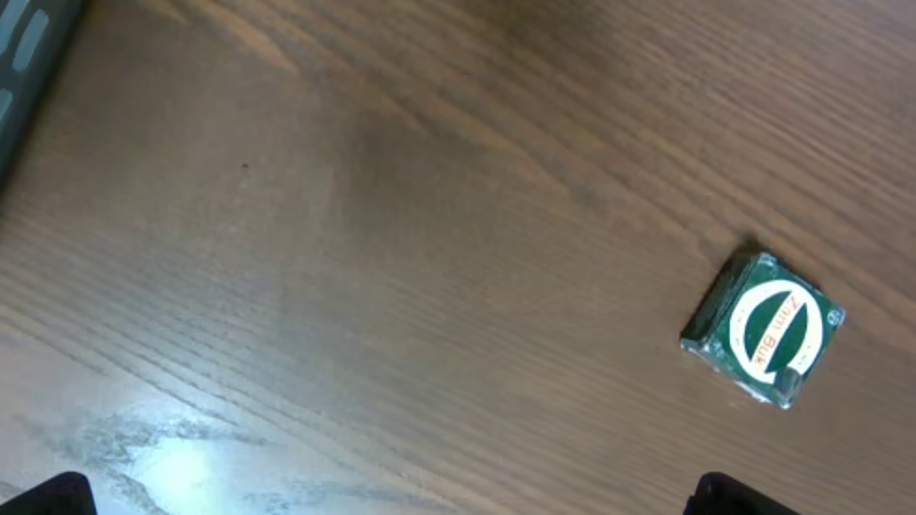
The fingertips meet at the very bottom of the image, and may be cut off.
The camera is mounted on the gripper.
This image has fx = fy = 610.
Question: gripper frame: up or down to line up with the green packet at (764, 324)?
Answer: down

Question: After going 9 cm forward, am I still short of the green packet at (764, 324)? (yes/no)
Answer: yes

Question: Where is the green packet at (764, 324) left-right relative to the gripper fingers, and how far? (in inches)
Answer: right 8.0 in

